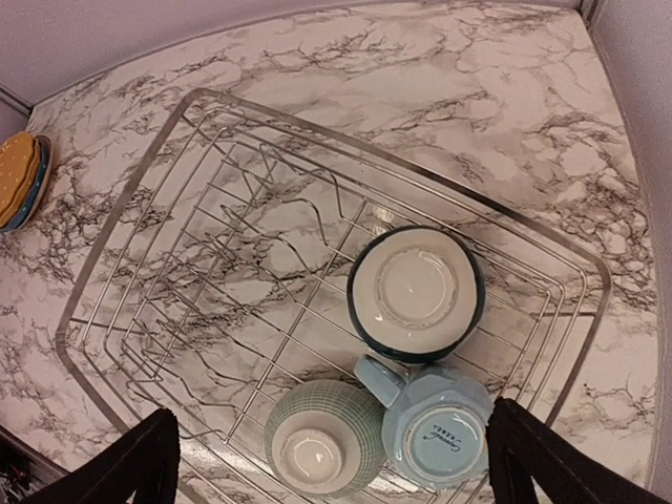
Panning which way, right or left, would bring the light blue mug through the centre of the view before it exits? Right
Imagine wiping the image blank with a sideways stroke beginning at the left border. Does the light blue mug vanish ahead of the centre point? No
